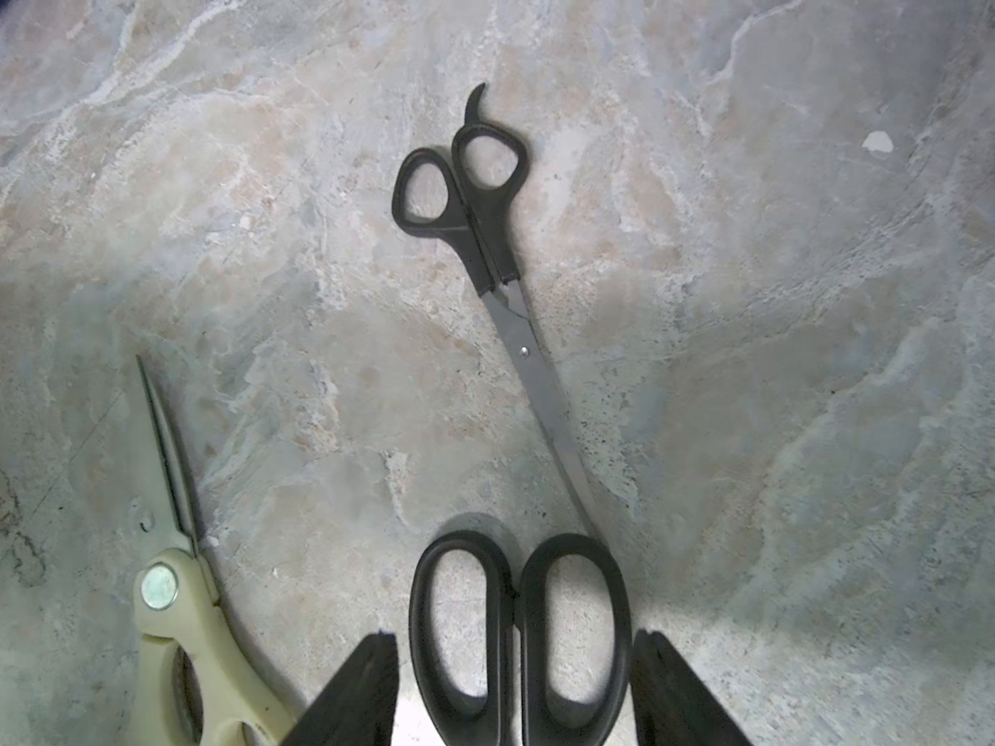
In the end effector's frame, what is the left/right and up/down move toward the black-handled scissors at pixel x=473, y=720? (Unit: millimeters) Roughly is fine. Return JSON. Count right and down as positive. -> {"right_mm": -10, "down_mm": 64}
Is the large black scissors at pixel x=469, y=223 leftwards compared to the claw? Return JSON. -> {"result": true}
Camera-to-black-handled scissors at pixel x=473, y=720 range? (Unit: millimeters) Roughly is fine. Return JSON. -> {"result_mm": 146}
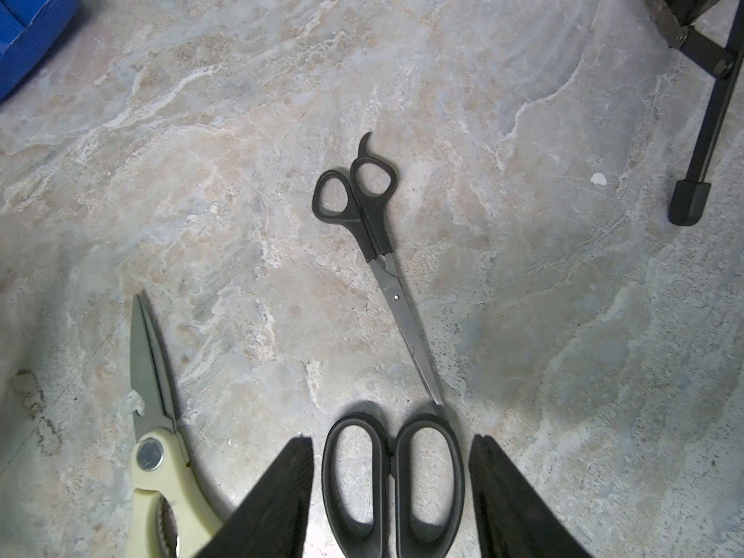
In the end effector's frame, what is the left/right and up/down move toward the black-handled scissors at pixel x=360, y=539? (Unit: millimeters) Roughly is fine. Return JSON. Positive means right and down. -> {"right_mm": -13, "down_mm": 92}
Camera-to-black-handled scissors at pixel x=360, y=539 range? (Unit: millimeters) Roughly is fine. Return JSON. -> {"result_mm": 156}
